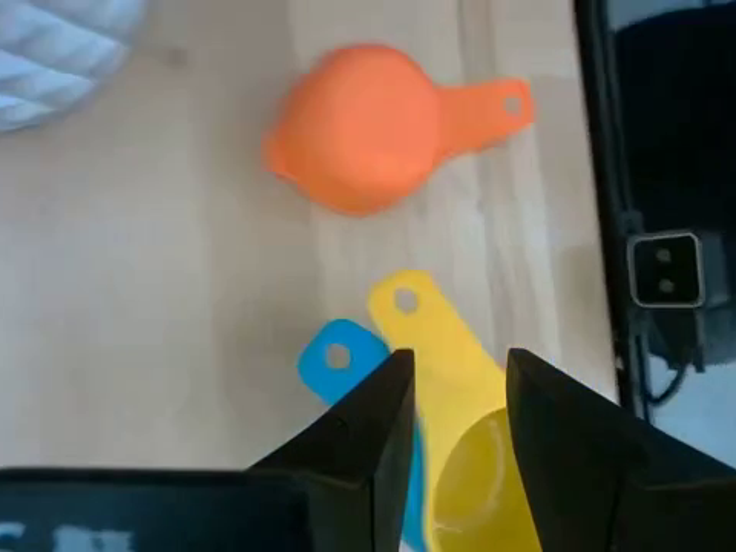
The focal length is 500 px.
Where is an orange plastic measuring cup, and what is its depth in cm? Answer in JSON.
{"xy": [371, 124], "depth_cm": 19.7}
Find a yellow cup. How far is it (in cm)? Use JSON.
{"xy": [477, 511], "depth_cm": 23.0}
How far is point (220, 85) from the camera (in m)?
0.207
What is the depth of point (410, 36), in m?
0.252
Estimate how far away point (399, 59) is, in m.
0.203
